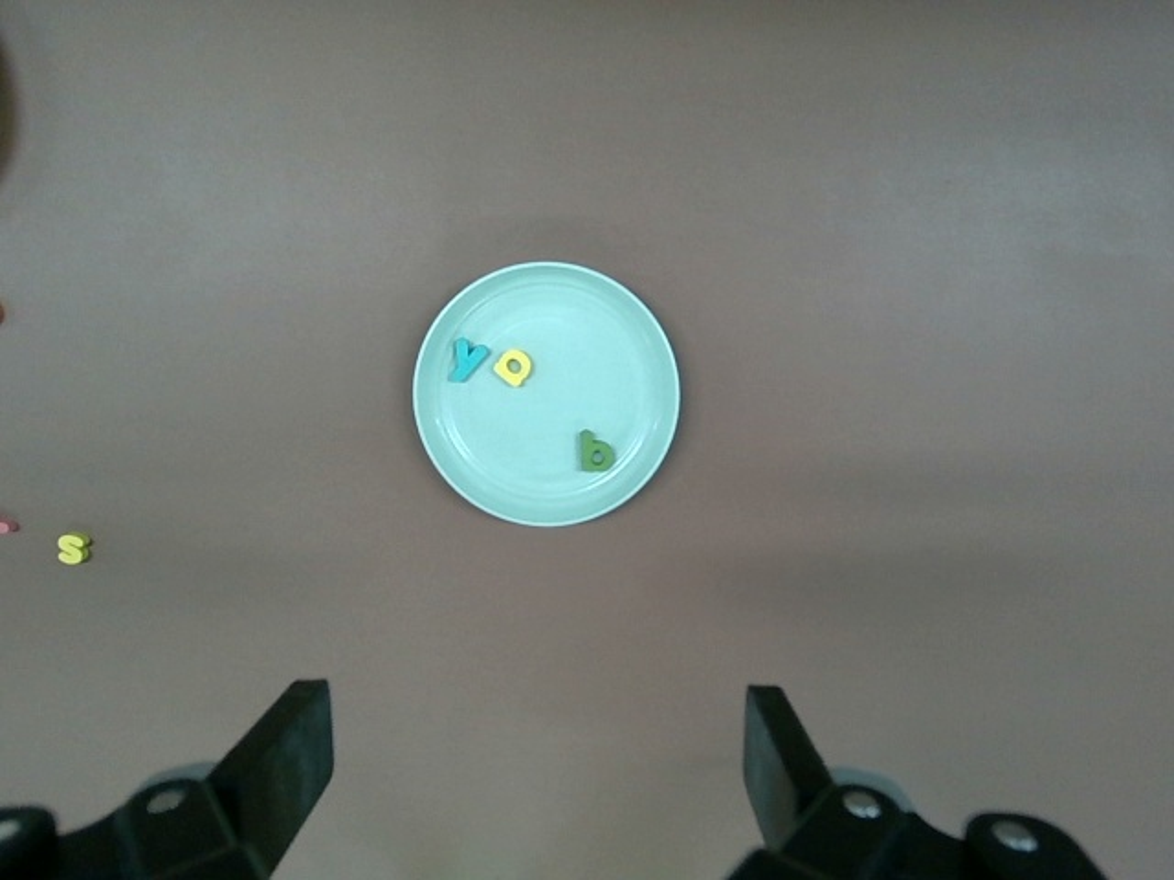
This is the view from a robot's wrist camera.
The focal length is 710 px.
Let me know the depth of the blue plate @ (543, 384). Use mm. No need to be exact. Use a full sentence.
From the lens, the blue plate @ (543, 384) is about 548 millimeters away.
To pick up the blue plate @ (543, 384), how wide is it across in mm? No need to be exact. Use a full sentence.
The real-world width of the blue plate @ (543, 384) is close to 197 millimeters.
